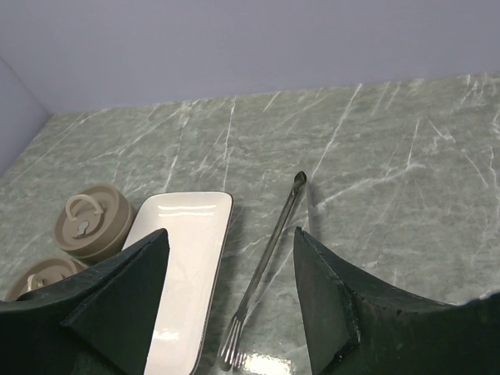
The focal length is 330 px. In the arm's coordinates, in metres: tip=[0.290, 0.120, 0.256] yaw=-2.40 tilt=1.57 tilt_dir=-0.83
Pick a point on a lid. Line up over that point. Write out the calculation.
Lid: at (95, 215)
Spot straight below the gripper: (312, 363)
Offset right in the image ≈ -0.277 m
Offset up in the image ≈ 0.198 m
Image right, in the arm's axes = (cos(yaw), sin(yaw)) = (cos(-2.40), sin(-2.40)) = (-0.737, -0.675)
Image up, in the arm's axes = (-sin(yaw), cos(yaw)) = (0.675, -0.737)
Move = offset right × image right + offset up × image up = -0.277 × (-0.737, -0.675) + 0.198 × (0.675, -0.737) = (0.338, 0.041) m
Target = tip + move = (0.290, 0.120) + (0.338, 0.041) = (0.628, 0.161) m
Length of the move = √(0.338² + 0.041²) = 0.340 m
Already lined up (within 0.02 m)? 0.340 ≥ 0.02, so no
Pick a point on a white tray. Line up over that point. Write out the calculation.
White tray: at (194, 217)
Spot straight below the gripper: (312, 363)
Offset right in the image ≈ -0.141 m
Offset up in the image ≈ 0.198 m
Image right, in the arm's axes = (cos(yaw), sin(yaw)) = (cos(-2.40), sin(-2.40)) = (-0.737, -0.675)
Image up, in the arm's axes = (-sin(yaw), cos(yaw)) = (0.675, -0.737)
Move = offset right × image right + offset up × image up = -0.141 × (-0.737, -0.675) + 0.198 × (0.675, -0.737) = (0.238, -0.051) m
Target = tip + move = (0.290, 0.120) + (0.238, -0.051) = (0.528, 0.069) m
Length of the move = √(0.238² + (-0.051)²) = 0.243 m
Already lined up (within 0.02 m)? 0.243 ≥ 0.02, so no
